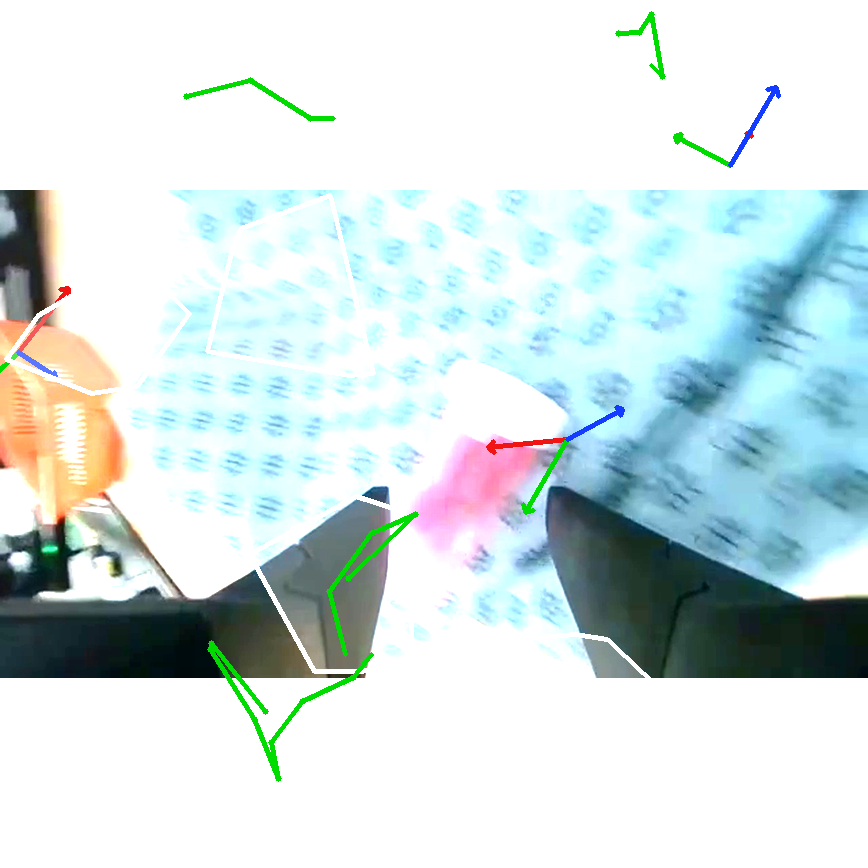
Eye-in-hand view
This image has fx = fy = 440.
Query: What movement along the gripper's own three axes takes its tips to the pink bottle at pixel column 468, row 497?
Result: 0.002 metres left, 0.002 metres up and 0.003 metres forward
